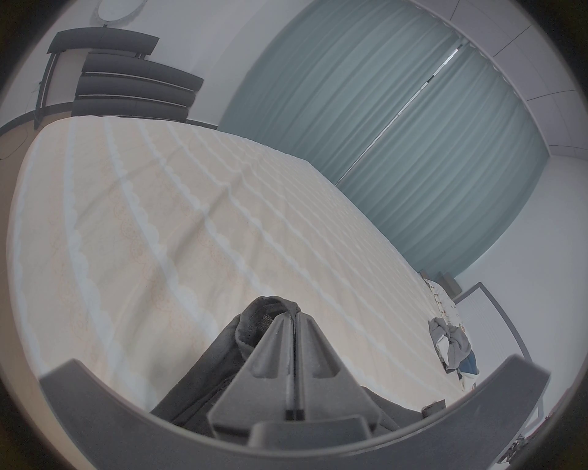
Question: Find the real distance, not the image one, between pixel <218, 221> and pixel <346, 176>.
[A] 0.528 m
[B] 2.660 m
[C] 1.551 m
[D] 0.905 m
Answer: [C]

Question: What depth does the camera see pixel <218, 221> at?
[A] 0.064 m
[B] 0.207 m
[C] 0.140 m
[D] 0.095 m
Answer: [B]

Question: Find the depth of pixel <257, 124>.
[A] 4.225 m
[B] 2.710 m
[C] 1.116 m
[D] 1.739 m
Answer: [D]

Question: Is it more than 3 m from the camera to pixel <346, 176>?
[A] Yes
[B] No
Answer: [B]

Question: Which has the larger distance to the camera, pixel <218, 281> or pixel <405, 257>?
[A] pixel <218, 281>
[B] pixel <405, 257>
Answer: [B]

